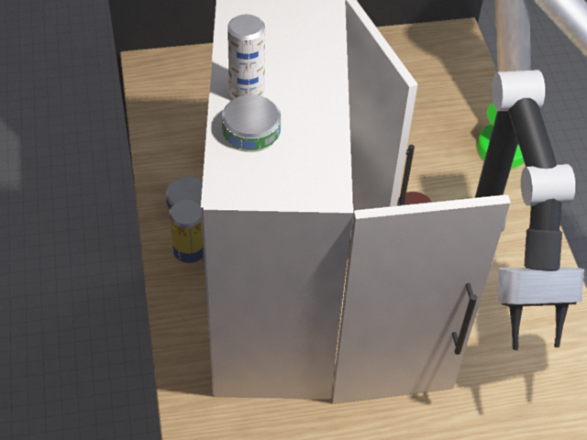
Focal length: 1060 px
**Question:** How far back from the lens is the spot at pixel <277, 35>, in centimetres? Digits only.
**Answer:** 166

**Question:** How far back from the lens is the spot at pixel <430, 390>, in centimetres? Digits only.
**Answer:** 188

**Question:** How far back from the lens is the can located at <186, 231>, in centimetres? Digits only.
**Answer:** 195

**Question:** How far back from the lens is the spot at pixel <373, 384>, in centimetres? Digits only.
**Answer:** 183

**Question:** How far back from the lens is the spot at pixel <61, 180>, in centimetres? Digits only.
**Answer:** 327

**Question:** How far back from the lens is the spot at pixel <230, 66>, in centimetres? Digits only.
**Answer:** 152

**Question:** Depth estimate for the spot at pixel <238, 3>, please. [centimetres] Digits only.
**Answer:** 170

